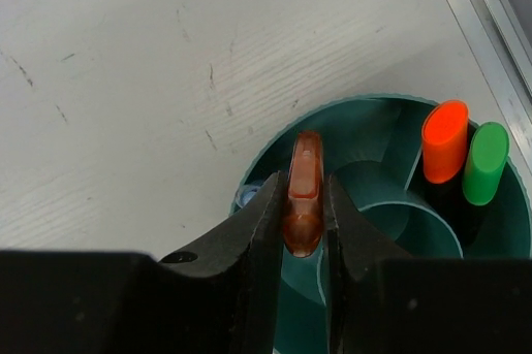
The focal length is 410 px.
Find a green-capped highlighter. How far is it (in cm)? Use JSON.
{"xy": [489, 149], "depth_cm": 16.6}
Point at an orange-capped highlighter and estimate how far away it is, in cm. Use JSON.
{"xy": [444, 126], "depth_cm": 17.0}
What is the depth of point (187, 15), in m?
0.271
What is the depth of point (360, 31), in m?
0.275
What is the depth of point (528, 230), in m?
0.198
